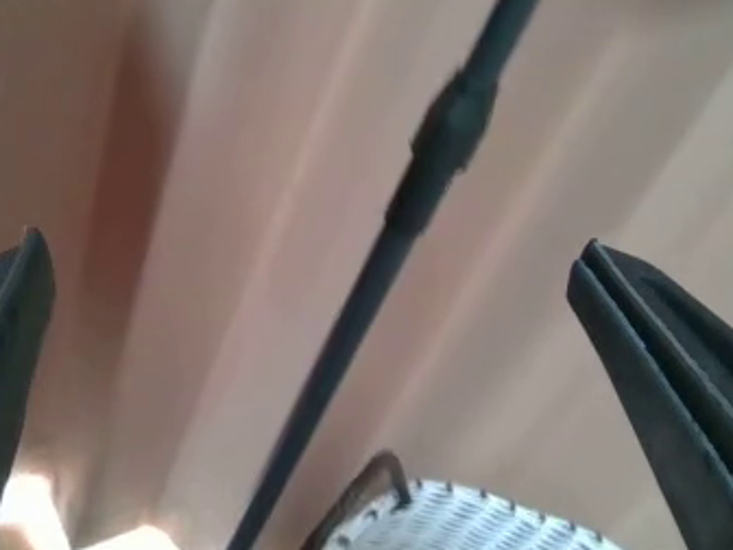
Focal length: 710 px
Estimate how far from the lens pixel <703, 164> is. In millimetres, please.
From the viewpoint of this photo, pixel <703, 164> is 614 millimetres away.
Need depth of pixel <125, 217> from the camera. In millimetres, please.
Measured from the camera, pixel <125, 217> is 631 millimetres away.
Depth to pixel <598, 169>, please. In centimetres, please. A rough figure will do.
Pixel <598, 169> appears at a camera distance of 62 centimetres.
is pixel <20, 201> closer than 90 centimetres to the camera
yes
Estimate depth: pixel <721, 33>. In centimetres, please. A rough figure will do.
The distance between the lens and pixel <721, 33> is 56 centimetres.
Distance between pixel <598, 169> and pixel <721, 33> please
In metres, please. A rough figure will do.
The straight-line distance between pixel <598, 169> and pixel <721, 33> is 0.13 metres.
